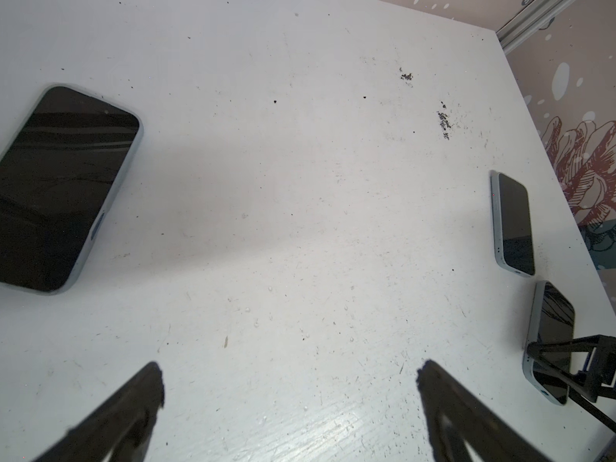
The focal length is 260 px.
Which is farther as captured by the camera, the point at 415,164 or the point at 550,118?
the point at 550,118

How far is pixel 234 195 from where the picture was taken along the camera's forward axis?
25.0 centimetres

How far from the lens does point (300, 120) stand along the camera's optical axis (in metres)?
0.307

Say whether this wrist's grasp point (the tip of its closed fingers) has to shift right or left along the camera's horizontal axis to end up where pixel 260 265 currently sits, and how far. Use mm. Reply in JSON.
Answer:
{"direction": "left", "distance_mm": 38}

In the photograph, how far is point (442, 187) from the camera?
0.390 meters

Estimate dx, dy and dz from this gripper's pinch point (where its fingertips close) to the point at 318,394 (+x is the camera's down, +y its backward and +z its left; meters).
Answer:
(0.091, -0.148, -0.017)

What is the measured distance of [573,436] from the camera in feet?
1.253

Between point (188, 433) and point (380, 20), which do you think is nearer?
point (188, 433)

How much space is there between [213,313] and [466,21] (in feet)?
2.358

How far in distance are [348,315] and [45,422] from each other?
0.243 metres

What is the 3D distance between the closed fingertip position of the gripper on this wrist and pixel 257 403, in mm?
155

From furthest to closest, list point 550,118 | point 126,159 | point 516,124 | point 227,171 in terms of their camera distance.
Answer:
point 550,118, point 516,124, point 227,171, point 126,159

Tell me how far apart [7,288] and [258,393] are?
0.643 ft

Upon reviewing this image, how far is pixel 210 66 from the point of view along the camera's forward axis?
0.890 feet

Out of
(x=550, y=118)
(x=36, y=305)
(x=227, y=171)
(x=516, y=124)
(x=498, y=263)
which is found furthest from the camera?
(x=550, y=118)

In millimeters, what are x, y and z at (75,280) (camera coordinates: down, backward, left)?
(35, -182, 173)

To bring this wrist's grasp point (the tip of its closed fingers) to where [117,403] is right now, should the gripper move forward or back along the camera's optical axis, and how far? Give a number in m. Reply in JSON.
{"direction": "back", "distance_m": 0.025}

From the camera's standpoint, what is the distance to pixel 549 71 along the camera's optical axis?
1.916ft

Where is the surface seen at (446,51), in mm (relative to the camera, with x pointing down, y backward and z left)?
(-309, -489, -251)

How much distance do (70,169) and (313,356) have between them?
0.250 m

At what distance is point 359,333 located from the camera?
0.275m

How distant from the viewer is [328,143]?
12.48 inches

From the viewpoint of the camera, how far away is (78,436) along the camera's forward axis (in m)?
0.060

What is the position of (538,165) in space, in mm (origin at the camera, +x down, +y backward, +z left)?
(-118, -530, -439)

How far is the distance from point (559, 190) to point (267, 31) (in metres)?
0.603

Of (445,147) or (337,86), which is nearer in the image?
(337,86)

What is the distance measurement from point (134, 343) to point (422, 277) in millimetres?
308
